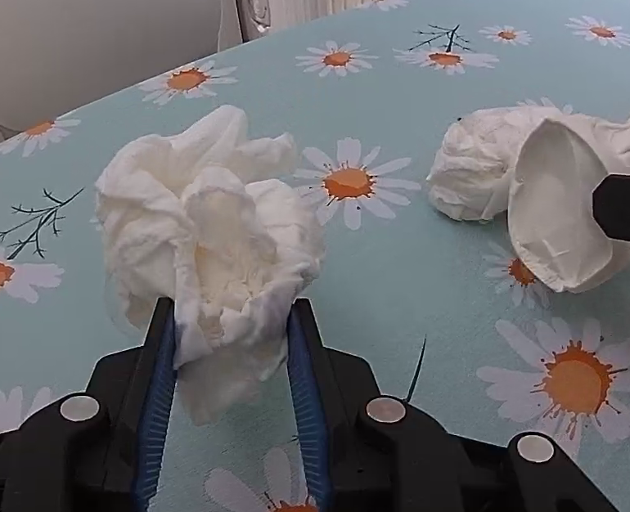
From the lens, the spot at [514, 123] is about 19cm away.
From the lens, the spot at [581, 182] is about 15cm away.
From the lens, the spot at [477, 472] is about 8cm away.
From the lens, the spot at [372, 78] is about 30cm away.
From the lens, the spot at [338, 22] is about 37cm away.
